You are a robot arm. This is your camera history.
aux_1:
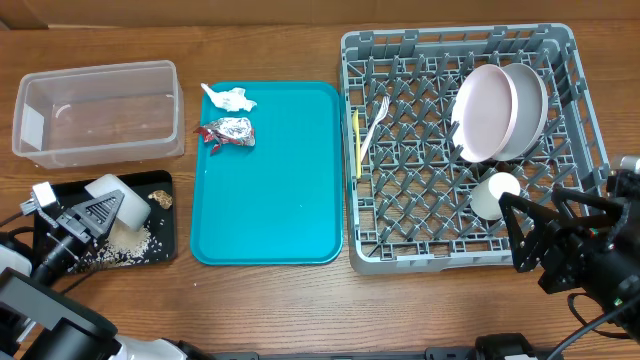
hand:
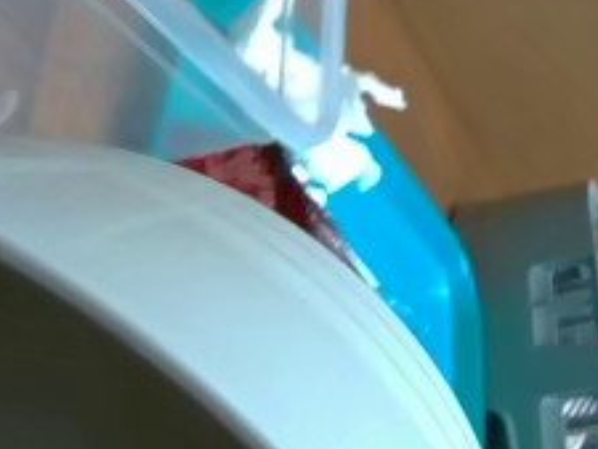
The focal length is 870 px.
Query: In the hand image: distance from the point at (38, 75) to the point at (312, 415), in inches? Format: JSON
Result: {"answer_in": 10.0}
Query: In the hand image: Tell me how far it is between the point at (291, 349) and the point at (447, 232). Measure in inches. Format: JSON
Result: {"answer_in": 19.1}
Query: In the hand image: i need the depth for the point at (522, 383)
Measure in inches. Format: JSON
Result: {"answer_in": 20.8}
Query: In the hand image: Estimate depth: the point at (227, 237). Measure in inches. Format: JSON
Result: {"answer_in": 3.3}
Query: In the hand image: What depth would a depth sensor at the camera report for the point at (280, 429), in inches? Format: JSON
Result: {"answer_in": 2.5}
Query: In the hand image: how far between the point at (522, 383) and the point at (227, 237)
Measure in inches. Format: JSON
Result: {"answer_in": 18.9}
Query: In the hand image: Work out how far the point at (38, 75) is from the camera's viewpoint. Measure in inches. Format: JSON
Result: {"answer_in": 11.8}
